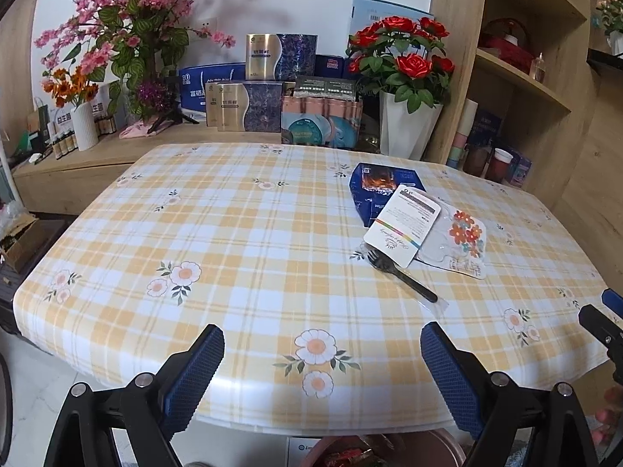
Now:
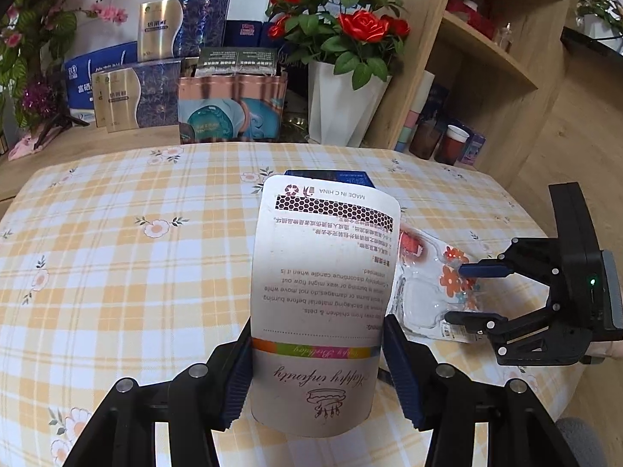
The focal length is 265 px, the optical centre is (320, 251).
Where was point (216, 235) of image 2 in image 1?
[306, 193]
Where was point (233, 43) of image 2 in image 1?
[322, 74]
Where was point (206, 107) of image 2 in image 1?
[303, 119]
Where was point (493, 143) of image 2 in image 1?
[537, 166]
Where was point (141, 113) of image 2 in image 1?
[248, 120]
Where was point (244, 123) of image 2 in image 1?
[330, 134]
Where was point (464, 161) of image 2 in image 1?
[513, 183]
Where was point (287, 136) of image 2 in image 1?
[363, 149]
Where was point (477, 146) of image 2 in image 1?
[524, 169]
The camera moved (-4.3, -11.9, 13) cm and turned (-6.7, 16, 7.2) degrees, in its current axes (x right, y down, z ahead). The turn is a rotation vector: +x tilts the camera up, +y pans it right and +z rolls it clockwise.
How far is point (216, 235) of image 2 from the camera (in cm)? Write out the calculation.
Match in image 1: (306, 193)
Lens distortion: too large to triangulate
Estimated depth ≈ 27.1 cm
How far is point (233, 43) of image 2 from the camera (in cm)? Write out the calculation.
Match in image 1: (322, 74)
Lens distortion: too large to triangulate
Estimated depth ≈ 47.3 cm
